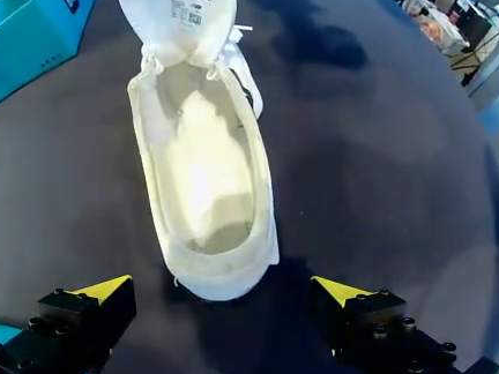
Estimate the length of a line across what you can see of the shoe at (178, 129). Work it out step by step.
True size ≈ 7.2 cm
Edges: (136, 136), (255, 118)
Size in the image = √((255 - 136)² + (136 - 118)²) = 120 px
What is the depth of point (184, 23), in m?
0.14
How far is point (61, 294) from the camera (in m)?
0.07
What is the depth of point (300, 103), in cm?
24.6
